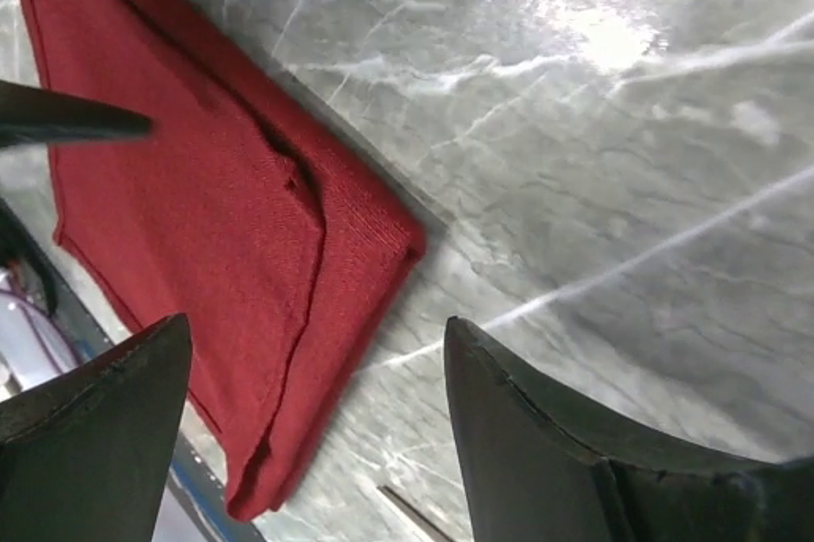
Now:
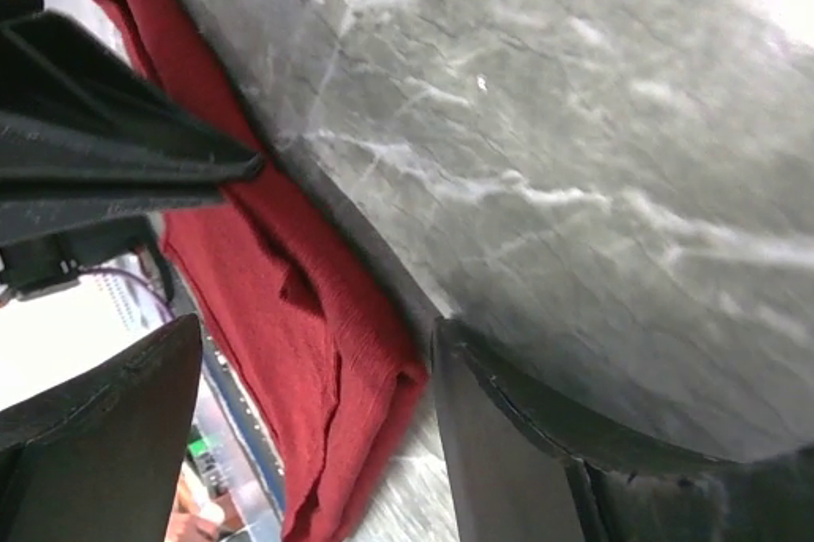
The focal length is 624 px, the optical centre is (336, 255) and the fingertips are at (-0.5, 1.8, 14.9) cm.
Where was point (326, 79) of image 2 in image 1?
[293, 15]
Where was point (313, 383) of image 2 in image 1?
[271, 319]
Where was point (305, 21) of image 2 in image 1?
out of view
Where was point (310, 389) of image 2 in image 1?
[264, 329]
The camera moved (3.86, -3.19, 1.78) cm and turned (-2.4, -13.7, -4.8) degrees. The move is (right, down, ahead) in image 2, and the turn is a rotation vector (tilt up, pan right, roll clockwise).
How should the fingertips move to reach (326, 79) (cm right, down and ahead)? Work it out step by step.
Match in image 1: (293, 15)
Lens distortion: small
Without the rotation = (293, 15) rotated by (2.4, 13.7, 4.8) degrees = (466, -16)
Parallax in x = 466 − 326 = 140 px
Pixels from centre = 466 − 336 = 130 px
Depth = (focal length × move right − pixels from centre × move ahead) ÷ parallax = (624 × 3.86 − 130 × 1.78) ÷ 140 = (2408.64 − 231.4) ÷ 140 = 2177.24 ÷ 140 = 15.6 cm
Right of the camera = (x − centre x) × depth ÷ focal length = (326 − 336) × 15.6 ÷ 624 = -0.2 cm
Down from the camera = (y − centre y) × depth ÷ focal length = (79 − 255) × 15.6 ÷ 624 = -4.4 cm
Offset = (right, down, depth) − fingertips = (-0.2, -4.4, 15.6) − (-0.5, 1.8, 14.9) = (0.3, -6.2, 0.7) cm
If I closed now, would that point be between the fingertips? no
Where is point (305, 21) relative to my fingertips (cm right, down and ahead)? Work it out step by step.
Match in image 1: out of view, so can't triangulate
Depth by eye ≈ 15.4 cm
Right of the camera = (x − centre x) × depth ÷ focal length = (305 − 336) × 15.4 ÷ 624 = -0.8 cm
Down from the camera = (y − centre y) × depth ÷ focal length = (21 − 255) × 15.4 ÷ 624 = -5.8 cm
Offset = (right, down, depth) − fingertips = (-0.8, -5.8, 15.4) − (-0.5, 1.8, 14.9) = (-0.3, -7.6, 0.5) cm
If I closed now, would that point be between the fingertips? no
